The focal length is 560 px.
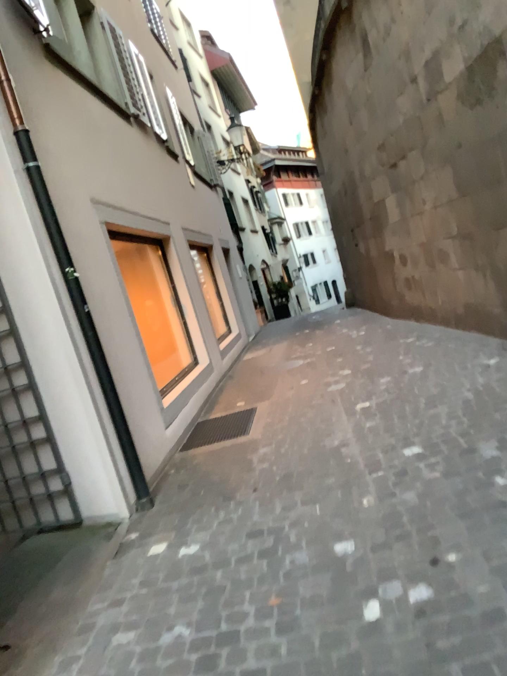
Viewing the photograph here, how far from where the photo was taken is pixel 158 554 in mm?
2951

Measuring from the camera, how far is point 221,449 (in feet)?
15.1

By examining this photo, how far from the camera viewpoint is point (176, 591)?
2.53 m

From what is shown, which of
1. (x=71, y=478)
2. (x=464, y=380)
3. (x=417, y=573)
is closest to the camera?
(x=417, y=573)

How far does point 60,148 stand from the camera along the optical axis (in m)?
4.22

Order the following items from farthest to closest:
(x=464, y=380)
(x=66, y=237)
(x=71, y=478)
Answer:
(x=464, y=380)
(x=66, y=237)
(x=71, y=478)

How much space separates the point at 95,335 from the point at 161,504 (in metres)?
1.22

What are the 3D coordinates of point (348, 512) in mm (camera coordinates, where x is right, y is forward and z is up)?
(493, 2850, -929)

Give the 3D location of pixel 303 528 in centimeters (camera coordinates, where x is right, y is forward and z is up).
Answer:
(26, 281, -100)

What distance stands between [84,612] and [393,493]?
5.28ft

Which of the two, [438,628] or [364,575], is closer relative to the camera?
[438,628]

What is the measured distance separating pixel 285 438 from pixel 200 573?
6.04 feet

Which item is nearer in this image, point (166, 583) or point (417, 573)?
point (417, 573)

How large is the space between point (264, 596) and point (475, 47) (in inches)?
169

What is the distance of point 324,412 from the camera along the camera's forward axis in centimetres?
478

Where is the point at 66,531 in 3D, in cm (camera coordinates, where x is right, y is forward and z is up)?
(-123, 368, -132)

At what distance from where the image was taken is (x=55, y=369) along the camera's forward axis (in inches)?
139

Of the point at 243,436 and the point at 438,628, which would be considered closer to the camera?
the point at 438,628

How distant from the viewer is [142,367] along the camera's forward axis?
4.64m

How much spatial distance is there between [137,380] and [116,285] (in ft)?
2.59

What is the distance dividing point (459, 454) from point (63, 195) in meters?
3.18

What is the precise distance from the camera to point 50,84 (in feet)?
14.5

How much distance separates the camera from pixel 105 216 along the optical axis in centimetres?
487
